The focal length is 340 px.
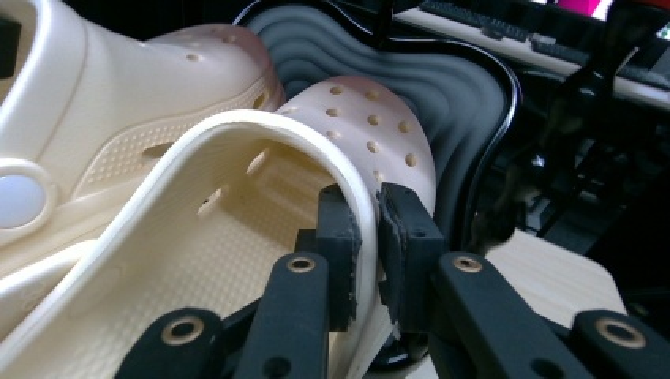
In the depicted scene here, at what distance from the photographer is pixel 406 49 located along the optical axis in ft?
1.05

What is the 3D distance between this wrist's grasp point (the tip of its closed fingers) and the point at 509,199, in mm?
61

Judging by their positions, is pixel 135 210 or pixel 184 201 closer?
pixel 135 210

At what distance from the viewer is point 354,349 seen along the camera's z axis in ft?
0.29

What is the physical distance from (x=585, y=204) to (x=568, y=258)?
1.63 m

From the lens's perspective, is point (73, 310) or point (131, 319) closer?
point (73, 310)

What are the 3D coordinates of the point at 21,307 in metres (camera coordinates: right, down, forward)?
(-0.083, 0.031, 0.091)

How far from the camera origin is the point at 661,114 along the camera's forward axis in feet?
3.46

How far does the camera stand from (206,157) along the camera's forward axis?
126mm

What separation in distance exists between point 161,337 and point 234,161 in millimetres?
117

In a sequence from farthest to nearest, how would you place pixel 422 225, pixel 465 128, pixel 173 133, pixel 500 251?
pixel 500 251 > pixel 465 128 > pixel 173 133 > pixel 422 225

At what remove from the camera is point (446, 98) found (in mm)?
301

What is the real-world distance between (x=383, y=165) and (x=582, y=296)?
41.9 centimetres

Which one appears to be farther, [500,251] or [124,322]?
[500,251]

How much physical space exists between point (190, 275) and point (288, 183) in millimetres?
68

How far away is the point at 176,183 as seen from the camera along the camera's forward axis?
0.390ft

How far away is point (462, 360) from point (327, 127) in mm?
109

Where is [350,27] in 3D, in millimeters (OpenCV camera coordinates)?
(16, -161, 339)

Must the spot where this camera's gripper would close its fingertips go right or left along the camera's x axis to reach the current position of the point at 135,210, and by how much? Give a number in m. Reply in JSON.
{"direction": "left", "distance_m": 0.070}

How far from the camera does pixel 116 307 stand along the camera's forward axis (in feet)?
0.40

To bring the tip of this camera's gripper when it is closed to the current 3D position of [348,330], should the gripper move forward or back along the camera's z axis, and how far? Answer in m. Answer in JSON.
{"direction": "back", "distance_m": 0.026}

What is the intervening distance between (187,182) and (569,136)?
137 mm

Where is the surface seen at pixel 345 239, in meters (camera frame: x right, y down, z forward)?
(0.003, 0.011, 0.079)

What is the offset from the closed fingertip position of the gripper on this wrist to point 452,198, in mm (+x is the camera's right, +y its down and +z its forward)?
(79, -2, 141)

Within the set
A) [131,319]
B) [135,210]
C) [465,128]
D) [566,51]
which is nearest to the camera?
[135,210]

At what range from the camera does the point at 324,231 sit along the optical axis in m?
0.08

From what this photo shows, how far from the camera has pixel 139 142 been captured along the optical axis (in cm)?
13.0
